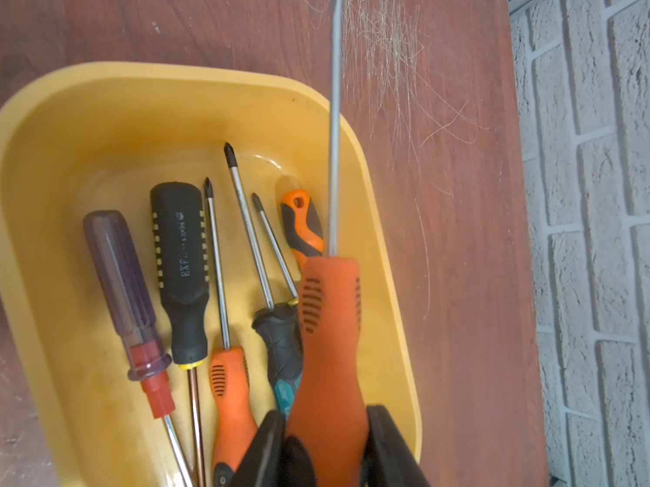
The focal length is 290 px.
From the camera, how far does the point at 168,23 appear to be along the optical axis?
7.46 inches

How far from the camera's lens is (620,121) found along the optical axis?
38.5 cm

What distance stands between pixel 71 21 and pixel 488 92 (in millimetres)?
444

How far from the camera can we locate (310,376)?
0.08 m

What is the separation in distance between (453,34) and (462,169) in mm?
161

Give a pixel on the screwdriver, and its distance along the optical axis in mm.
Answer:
[330, 335], 76 mm

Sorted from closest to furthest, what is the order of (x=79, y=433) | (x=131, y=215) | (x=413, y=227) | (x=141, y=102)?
1. (x=79, y=433)
2. (x=141, y=102)
3. (x=131, y=215)
4. (x=413, y=227)

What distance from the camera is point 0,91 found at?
146mm

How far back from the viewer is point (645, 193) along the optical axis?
14.41 inches

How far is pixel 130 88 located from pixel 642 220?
21.52 inches

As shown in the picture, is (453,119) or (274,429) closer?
(274,429)

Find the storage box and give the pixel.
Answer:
(6, 173)

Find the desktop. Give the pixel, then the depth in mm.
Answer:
[458,253], 334 mm

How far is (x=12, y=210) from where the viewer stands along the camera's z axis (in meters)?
0.10

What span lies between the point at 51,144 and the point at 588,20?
0.61 meters

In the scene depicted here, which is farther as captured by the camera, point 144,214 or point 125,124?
point 144,214

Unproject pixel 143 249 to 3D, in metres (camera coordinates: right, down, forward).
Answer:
(-0.103, 0.003, 0.166)

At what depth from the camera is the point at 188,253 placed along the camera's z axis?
0.15 m

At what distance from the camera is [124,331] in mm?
147

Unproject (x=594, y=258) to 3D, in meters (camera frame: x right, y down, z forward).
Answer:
(0.381, 0.020, 0.408)
